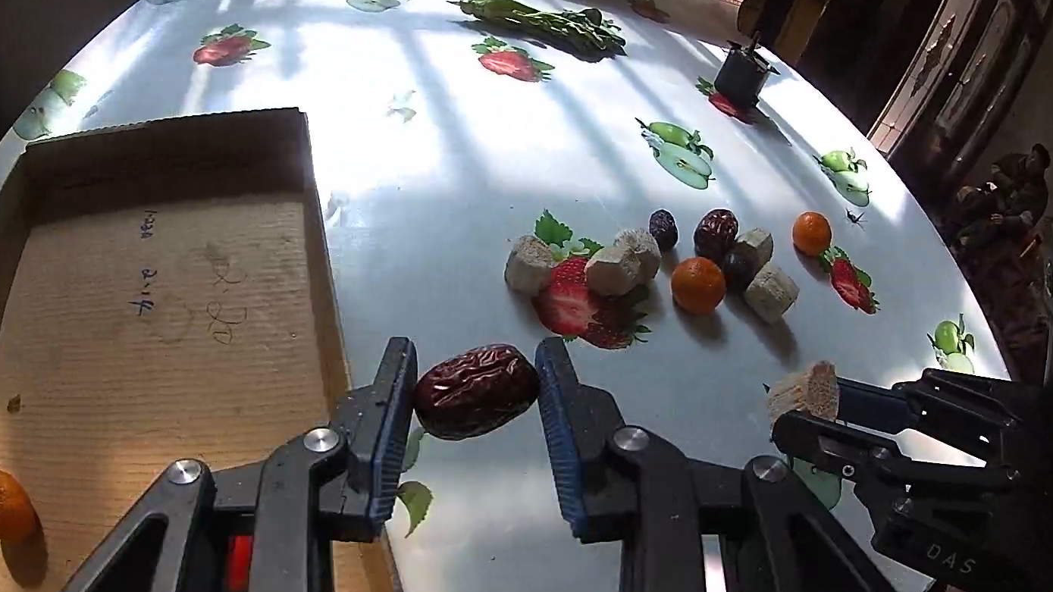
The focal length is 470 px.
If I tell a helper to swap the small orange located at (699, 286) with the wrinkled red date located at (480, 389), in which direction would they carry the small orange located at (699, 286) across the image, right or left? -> Left.
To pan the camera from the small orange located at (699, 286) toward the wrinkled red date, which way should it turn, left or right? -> Left.
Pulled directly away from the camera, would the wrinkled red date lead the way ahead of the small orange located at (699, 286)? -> No.
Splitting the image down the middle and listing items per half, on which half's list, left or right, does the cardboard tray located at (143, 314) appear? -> Left.
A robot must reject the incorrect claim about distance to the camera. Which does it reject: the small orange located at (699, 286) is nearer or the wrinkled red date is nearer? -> The small orange is nearer.
